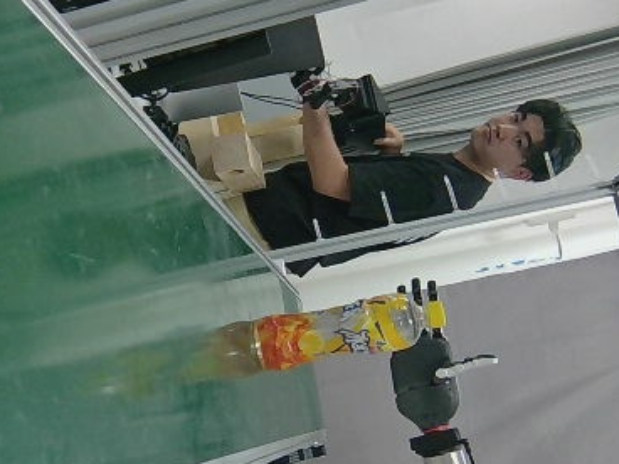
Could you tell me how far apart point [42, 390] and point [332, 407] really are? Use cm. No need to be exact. 146
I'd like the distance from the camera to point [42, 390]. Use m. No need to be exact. 0.31
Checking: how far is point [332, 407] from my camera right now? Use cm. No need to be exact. 173
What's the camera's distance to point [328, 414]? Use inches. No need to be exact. 68
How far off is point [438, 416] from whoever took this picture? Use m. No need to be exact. 1.34
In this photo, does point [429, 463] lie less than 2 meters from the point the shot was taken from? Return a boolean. True
